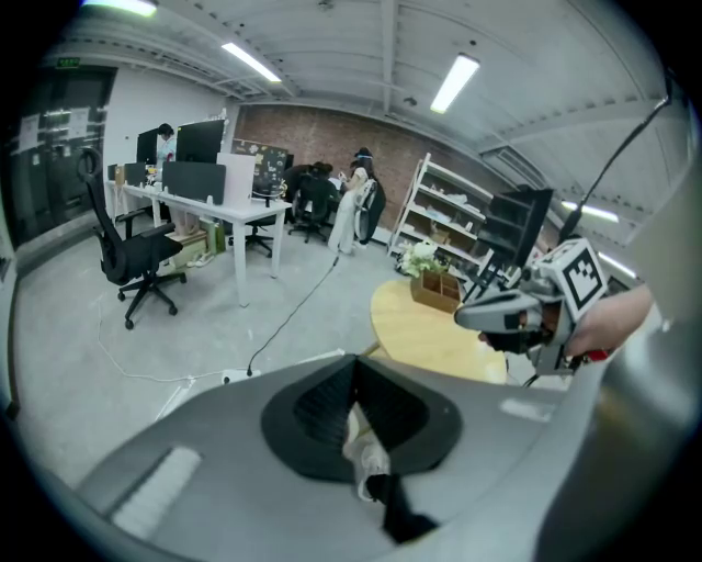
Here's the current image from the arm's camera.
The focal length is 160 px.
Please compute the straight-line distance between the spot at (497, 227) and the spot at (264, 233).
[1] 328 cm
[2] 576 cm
1
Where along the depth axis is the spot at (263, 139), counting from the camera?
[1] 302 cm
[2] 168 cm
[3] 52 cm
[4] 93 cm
1
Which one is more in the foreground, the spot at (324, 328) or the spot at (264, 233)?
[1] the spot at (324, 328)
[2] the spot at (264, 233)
1
